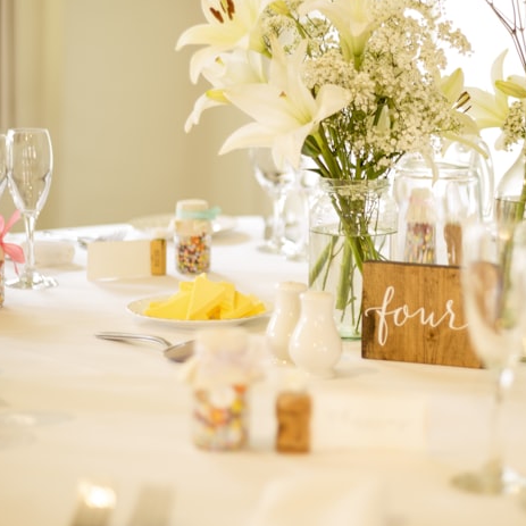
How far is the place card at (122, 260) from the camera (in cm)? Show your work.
Edges: (86, 261), (166, 258)
True size ≈ 15.0 cm
Size in pixels = √((166 − 86)² + (261 − 258)²) = 80 px
Focal length ≈ 1180 px
Distance = focal length × true size / size in pixels = 1180 × 15.0 / 80 = 221.2 cm
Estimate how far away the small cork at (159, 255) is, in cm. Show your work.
Edges: (158, 238), (158, 276)
True size ≈ 7.3 cm
Size in pixels = 276 − 238 = 38 px
Distance = focal length × true size / size in pixels = 1180 × 7.3 / 38 = 226.7 cm
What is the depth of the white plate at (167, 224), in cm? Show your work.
Edges: (128, 224), (237, 224)
True size ≈ 25.3 cm
Size in pixels = 237 − 128 = 109 px
Distance = focal length × true size / size in pixels = 1180 × 25.3 / 109 = 273.9 cm
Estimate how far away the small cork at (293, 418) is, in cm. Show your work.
Edges: (294, 390), (292, 453)
True size ≈ 6.7 cm
Size in pixels = √((294 − 292)² + (453 − 390)²) = 63 px
Distance = focal length × true size / size in pixels = 1180 × 6.7 / 63 = 125.5 cm
